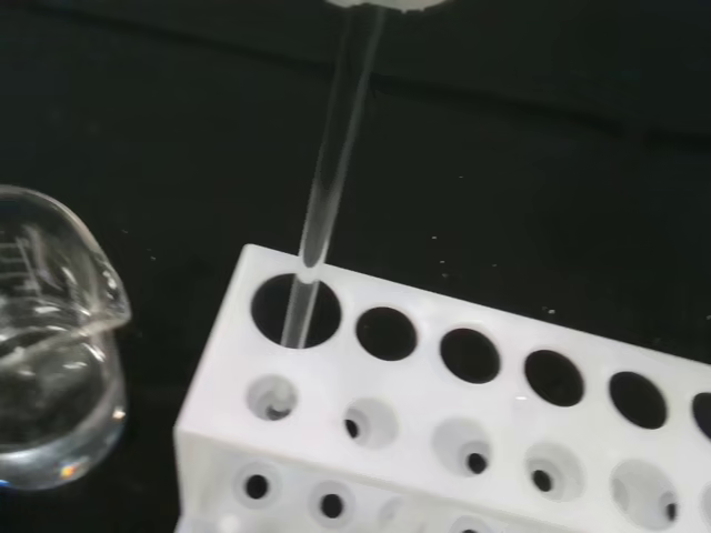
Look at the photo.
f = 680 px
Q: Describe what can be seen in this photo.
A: A white rack with rows of round holes sits along the lower part of the view, with a clear, thin tube standing at one of its end holes. A transparent glass container with a pouring lip is partly visible at the left edge. The background is dark.
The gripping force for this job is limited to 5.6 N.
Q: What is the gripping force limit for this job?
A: 5.6 N
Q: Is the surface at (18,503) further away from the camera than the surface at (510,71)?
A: no
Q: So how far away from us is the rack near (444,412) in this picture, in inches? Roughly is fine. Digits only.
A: 8
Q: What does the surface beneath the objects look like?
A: It is a dark, nearly black surface with a few small light specks.
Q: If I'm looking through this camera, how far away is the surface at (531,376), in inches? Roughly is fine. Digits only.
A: 9
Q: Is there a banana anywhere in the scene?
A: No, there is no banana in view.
